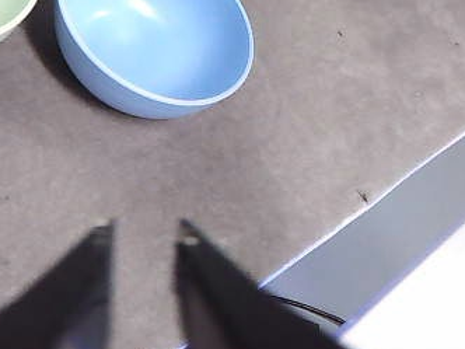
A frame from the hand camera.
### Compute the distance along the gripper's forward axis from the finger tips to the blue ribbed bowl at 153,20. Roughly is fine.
34 centimeters

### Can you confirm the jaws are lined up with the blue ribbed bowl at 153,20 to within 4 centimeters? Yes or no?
yes

